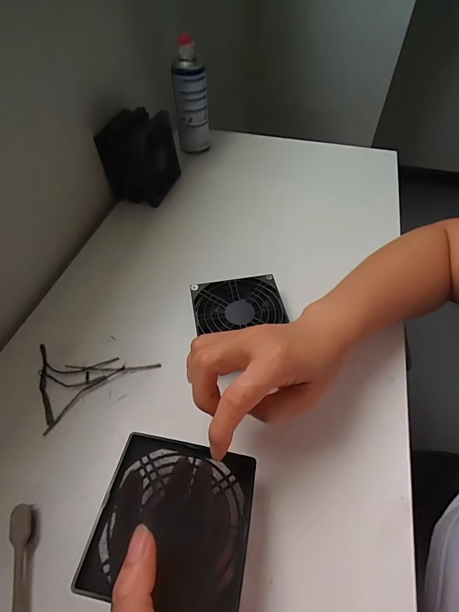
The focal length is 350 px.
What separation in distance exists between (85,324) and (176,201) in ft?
0.966

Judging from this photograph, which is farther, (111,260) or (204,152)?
(111,260)

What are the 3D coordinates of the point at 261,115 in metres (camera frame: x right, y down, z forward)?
(0.061, -0.360, 0.663)

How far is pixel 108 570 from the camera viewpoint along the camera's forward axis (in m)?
0.213

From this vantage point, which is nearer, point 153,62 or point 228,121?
point 153,62

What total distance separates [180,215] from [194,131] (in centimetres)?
17.1

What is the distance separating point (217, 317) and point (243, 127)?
523 millimetres

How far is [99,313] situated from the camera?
69.4 cm

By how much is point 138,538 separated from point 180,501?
0.151ft

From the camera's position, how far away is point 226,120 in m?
0.699

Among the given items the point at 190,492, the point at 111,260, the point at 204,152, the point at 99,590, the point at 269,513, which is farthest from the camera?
the point at 111,260

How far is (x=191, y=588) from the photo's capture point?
209 mm

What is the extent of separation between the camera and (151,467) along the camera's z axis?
25.6cm

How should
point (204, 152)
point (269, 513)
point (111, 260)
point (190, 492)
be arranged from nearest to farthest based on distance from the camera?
point (190, 492) → point (269, 513) → point (204, 152) → point (111, 260)

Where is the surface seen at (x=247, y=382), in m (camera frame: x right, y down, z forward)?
(0.012, 0.049, 0.228)

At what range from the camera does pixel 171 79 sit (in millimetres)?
509

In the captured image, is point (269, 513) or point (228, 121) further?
point (228, 121)

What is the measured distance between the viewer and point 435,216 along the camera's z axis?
2010 mm

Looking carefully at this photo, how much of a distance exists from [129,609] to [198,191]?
628mm

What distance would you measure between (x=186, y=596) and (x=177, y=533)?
33 millimetres

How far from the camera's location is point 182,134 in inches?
22.68

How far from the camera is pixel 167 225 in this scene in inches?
28.04

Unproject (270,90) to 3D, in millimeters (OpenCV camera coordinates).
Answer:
(67, -356, 579)
